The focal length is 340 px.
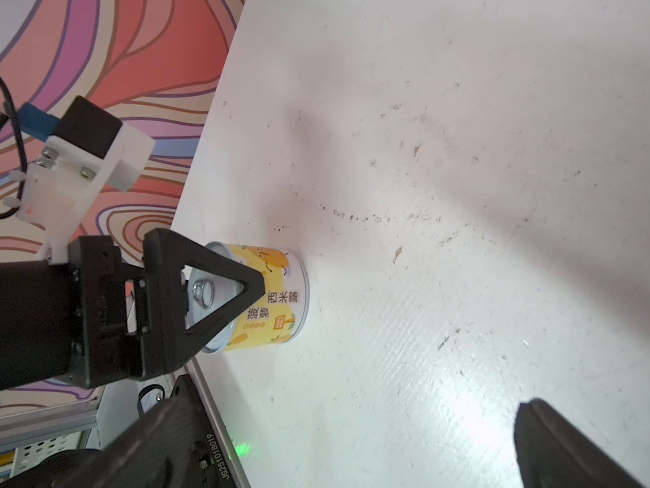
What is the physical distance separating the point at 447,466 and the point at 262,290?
5.75 inches

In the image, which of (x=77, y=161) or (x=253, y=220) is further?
(x=253, y=220)

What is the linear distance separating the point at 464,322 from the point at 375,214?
0.292 ft

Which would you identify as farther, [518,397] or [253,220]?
[253,220]

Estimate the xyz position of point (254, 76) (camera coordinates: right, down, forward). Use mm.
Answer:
(-73, -167, 362)

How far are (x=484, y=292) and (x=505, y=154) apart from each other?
2.76 inches

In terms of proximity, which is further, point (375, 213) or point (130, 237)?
point (130, 237)

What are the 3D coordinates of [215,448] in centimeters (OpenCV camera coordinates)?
(-10.1, 17.9, 34.2)

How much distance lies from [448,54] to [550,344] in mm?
165

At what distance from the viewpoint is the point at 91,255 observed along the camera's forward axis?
176 millimetres

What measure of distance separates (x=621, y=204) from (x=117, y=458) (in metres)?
0.190

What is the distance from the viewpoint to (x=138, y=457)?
3.14 inches

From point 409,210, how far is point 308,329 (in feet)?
0.397

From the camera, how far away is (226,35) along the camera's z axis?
45.0 centimetres

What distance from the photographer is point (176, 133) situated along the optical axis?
476 millimetres

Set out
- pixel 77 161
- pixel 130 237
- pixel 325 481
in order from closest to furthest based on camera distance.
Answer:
pixel 77 161 < pixel 325 481 < pixel 130 237

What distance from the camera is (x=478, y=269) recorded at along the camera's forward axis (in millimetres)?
179

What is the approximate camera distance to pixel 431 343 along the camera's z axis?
19.7 cm

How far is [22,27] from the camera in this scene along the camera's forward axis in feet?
1.174

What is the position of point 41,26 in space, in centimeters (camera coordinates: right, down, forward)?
(-28.6, -20.8, 36.4)

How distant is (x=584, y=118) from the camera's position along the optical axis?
0.480 ft

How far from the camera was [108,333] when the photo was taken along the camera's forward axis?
174mm

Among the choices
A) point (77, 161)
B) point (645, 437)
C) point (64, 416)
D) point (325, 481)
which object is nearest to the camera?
point (645, 437)
